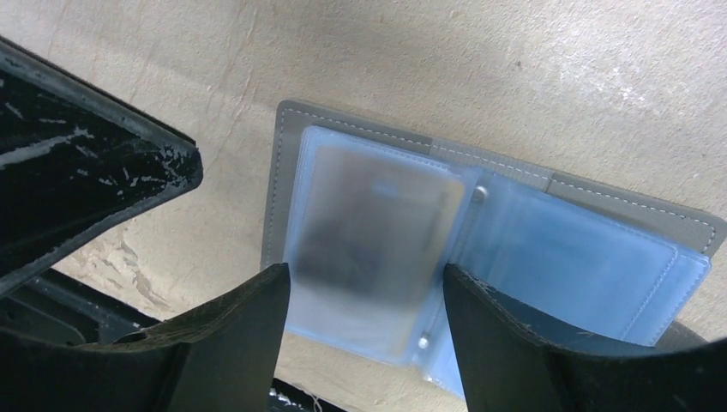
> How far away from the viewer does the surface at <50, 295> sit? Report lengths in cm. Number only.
21
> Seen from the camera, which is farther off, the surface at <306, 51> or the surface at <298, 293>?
surface at <298, 293>
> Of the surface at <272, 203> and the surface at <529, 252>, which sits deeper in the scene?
surface at <272, 203>
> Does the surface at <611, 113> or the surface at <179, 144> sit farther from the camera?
surface at <611, 113>
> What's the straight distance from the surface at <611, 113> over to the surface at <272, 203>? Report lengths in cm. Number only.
13
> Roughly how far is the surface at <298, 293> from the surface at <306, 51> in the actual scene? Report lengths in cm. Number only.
10
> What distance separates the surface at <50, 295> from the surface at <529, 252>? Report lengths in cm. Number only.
26
